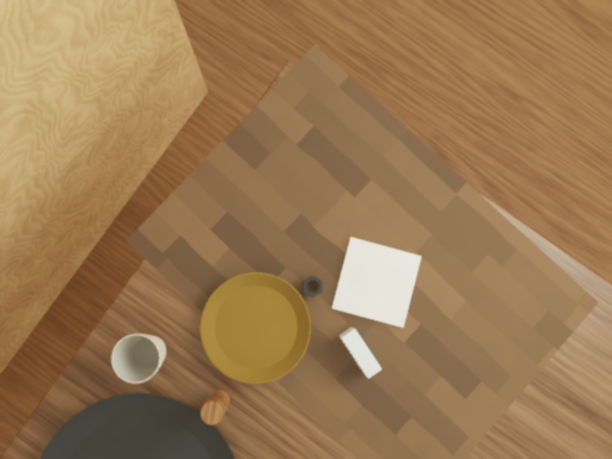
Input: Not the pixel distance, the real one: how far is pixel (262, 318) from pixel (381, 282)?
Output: approximately 17.1 centimetres
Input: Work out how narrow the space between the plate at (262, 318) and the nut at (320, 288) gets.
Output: approximately 0.6 centimetres
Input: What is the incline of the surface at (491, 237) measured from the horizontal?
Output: approximately 0°
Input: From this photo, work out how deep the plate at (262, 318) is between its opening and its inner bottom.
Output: approximately 1.2 centimetres
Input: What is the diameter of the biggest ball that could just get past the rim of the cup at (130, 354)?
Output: approximately 5.6 centimetres
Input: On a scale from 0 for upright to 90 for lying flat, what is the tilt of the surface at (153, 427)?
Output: approximately 90°
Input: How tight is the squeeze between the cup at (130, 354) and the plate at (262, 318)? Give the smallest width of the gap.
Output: approximately 4.9 centimetres
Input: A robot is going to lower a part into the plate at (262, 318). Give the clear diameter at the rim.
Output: approximately 14.4 centimetres
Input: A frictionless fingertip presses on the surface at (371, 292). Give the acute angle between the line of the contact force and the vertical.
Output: approximately 0°
